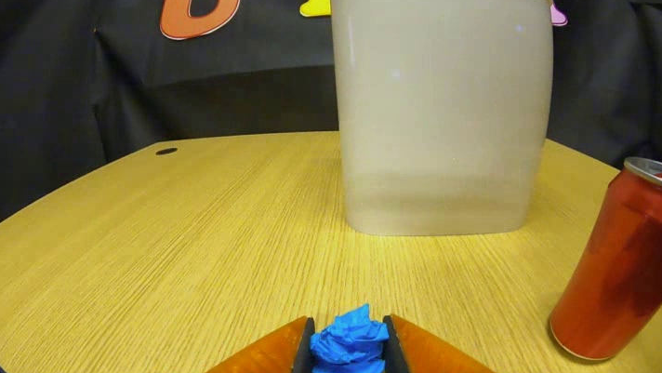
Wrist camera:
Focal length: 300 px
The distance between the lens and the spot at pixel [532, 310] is 14.4 centimeters.
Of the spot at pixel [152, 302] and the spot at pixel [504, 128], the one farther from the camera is the spot at pixel [504, 128].
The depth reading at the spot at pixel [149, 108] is 70.3 centimeters.
